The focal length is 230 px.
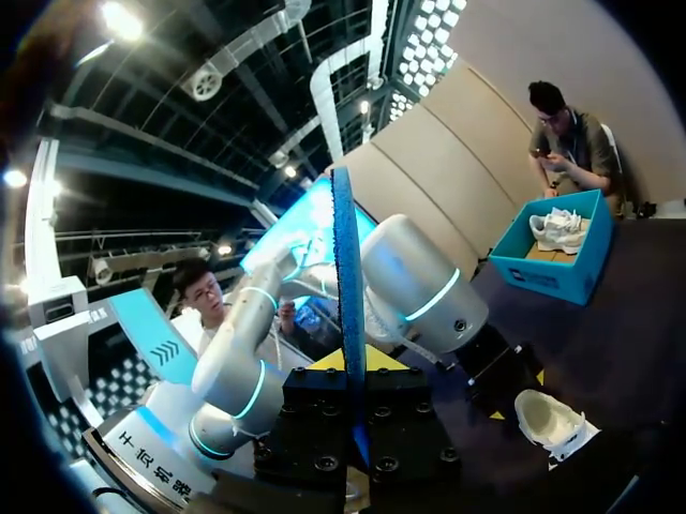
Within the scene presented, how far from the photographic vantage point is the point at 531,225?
61.0 centimetres

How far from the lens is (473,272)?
86.34 inches

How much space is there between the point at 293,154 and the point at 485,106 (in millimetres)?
5337

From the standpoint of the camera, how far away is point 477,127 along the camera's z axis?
76.89 inches

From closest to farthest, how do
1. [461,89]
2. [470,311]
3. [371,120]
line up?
[470,311], [461,89], [371,120]

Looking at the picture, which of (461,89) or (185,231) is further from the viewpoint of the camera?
(185,231)

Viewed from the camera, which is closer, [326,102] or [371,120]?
[326,102]

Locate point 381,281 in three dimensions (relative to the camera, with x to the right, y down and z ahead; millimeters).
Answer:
(27, 21, 269)

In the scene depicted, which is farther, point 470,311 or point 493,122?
point 493,122

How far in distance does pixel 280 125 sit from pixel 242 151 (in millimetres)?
1146

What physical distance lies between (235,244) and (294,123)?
3.945 metres

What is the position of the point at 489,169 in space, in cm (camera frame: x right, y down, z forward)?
(149.2, -107.0, 210.6)

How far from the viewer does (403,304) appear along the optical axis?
10.50 inches

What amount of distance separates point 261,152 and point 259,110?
56.12 inches

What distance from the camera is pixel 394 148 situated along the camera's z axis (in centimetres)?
209.6

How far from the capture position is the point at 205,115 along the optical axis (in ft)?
9.647

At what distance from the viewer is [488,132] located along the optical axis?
6.336 feet

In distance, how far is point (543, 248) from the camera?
595mm

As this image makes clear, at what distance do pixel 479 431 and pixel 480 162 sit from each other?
2575mm

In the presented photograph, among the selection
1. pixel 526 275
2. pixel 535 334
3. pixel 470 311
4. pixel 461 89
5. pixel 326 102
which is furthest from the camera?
pixel 326 102

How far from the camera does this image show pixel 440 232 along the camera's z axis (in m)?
2.134

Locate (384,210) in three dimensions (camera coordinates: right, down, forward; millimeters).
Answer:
(232, -479, 1994)

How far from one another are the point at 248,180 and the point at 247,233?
163.6 cm
